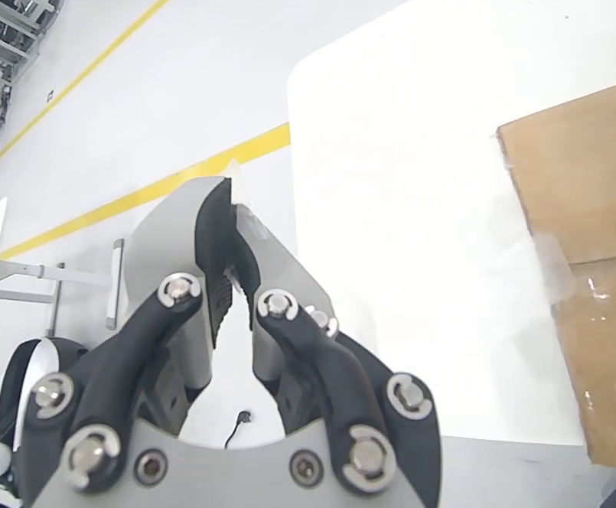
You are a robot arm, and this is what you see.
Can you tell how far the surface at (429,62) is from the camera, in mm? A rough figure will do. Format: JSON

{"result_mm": 522}

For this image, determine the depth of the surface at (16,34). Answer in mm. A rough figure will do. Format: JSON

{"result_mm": 3557}

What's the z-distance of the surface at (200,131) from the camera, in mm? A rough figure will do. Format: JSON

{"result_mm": 1678}

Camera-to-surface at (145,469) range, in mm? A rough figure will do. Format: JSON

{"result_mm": 61}

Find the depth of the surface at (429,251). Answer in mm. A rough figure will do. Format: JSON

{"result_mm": 480}

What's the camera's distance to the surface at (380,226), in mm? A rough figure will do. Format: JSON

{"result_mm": 522}

